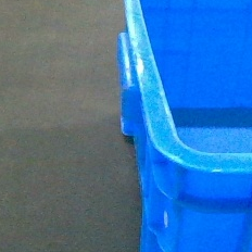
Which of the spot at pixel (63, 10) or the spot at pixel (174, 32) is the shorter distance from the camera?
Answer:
the spot at pixel (174, 32)
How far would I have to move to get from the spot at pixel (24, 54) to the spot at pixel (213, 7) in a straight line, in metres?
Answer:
0.356 metres
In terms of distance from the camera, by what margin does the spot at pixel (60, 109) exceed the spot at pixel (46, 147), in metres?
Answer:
0.076 metres
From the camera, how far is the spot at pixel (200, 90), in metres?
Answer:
0.545 metres
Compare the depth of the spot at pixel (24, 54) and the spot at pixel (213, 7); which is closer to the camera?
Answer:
the spot at pixel (213, 7)
